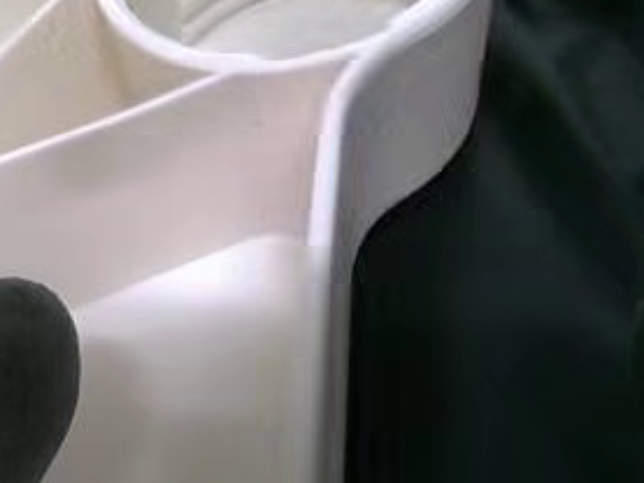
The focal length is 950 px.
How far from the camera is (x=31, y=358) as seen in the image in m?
0.092

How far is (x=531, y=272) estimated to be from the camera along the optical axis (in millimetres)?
135

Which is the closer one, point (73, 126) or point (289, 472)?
point (289, 472)

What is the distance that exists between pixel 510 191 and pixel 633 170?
18 mm

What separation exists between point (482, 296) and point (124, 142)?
2.11 inches

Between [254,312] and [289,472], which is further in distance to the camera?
[254,312]

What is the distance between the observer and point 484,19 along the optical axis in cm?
13.4

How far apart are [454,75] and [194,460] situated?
0.208ft

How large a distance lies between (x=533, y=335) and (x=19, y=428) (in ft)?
0.229

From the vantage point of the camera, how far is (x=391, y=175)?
135mm

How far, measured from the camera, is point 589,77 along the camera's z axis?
0.154 m

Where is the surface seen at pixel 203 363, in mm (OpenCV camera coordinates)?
(-15, 15, 117)

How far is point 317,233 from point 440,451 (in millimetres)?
37

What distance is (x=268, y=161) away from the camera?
4.79 inches

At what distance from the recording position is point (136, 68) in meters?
0.128

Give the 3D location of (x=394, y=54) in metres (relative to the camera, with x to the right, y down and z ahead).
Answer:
(0.009, -0.024, 0.122)

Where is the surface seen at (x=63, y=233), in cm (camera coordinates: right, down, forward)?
(-3.4, -0.1, 12.4)

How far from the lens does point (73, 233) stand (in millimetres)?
125

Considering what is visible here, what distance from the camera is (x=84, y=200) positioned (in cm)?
12.3

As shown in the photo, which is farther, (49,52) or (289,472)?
(49,52)

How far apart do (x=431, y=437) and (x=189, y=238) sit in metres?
0.041
